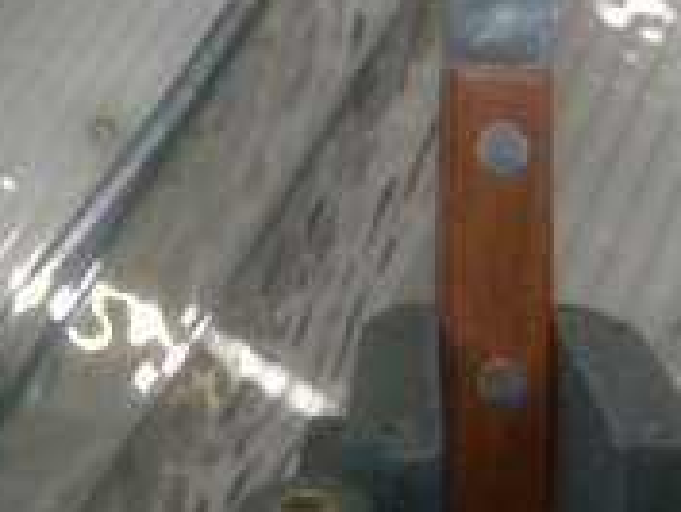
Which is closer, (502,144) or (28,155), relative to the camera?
(502,144)

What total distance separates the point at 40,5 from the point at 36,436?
19.4 centimetres

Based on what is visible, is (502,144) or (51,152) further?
(51,152)

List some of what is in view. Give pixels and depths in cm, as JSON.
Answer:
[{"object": "riveted knife handle", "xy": [494, 240], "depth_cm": 8.6}]

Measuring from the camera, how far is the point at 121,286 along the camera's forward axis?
158 mm

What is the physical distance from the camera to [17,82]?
0.927 ft

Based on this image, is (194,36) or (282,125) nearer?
(282,125)

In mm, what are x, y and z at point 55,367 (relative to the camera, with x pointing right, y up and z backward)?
(-49, -20, -149)

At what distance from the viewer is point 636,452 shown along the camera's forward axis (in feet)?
0.21

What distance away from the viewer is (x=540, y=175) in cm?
8.8

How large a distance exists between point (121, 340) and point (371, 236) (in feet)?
0.27

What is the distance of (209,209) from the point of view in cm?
17.9

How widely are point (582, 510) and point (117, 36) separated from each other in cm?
25.0

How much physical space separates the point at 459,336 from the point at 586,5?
207 millimetres

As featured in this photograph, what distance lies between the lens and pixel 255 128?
0.19 metres

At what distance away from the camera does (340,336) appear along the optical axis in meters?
0.22

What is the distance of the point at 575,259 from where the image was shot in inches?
8.65

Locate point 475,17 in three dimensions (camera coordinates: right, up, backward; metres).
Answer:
(0.015, 0.026, -0.094)
